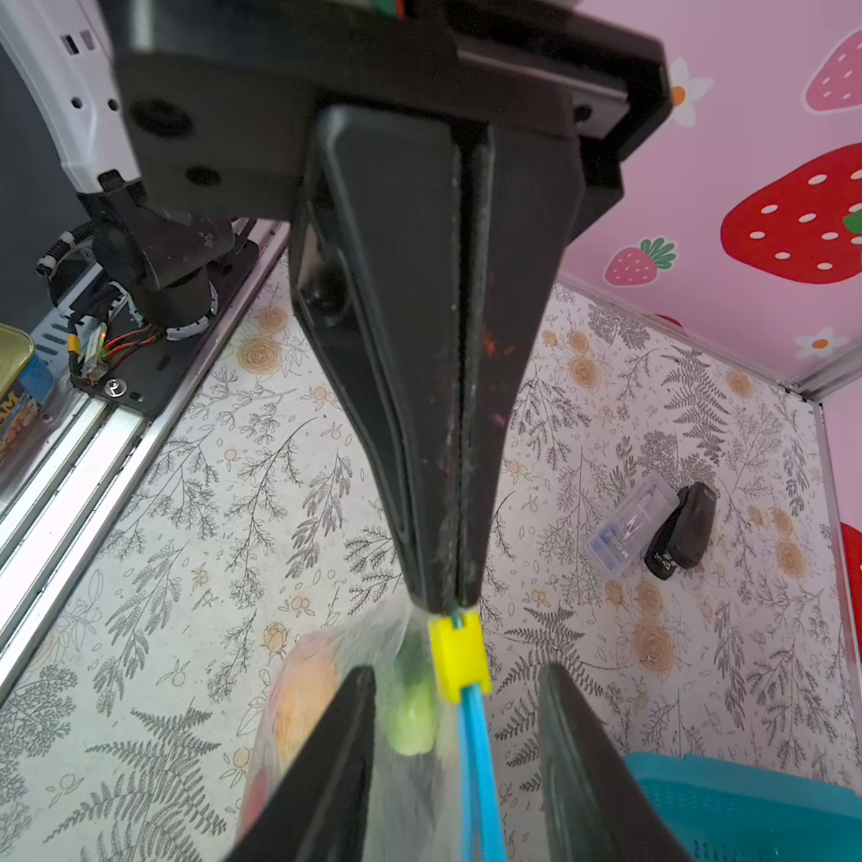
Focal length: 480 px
[request] Let me know the depth of the slider located at (456,656). I need it in centimetres.
[reply] 8.9 cm
[request] Which way and how far, horizontally and vertically, to line the fingers up with the zipper located at (475,762) in centimetres?
[reply] 0.4 cm to the right; 0.1 cm down
[request] How far should you strafe to line up with the slider located at (456,656) in centimetres?
[reply] 0.1 cm to the right
[request] the depth at the zipper located at (475,762) in centimetres?
[reply] 8.5 cm
